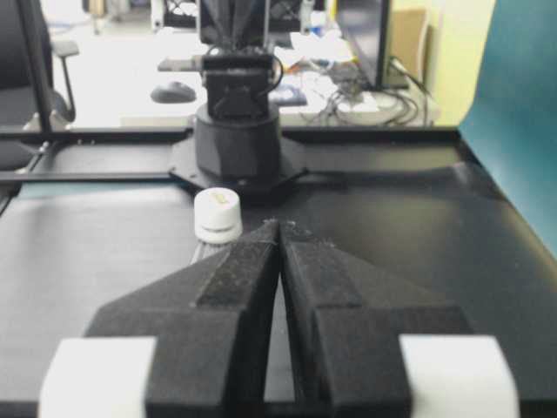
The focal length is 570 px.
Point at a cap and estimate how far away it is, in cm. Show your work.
Location: (217, 212)
Endpoints: (218, 187), (218, 244)
Size in pixels = 244 - 187 = 57 px
Actual size ≈ 4.0 cm
Distance from the camera = focal length * actual size / size in pixels = 570 * 4.0 / 57 = 40.0 cm
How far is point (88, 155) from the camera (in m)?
0.90
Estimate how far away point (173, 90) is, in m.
1.18
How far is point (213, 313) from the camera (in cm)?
8.6
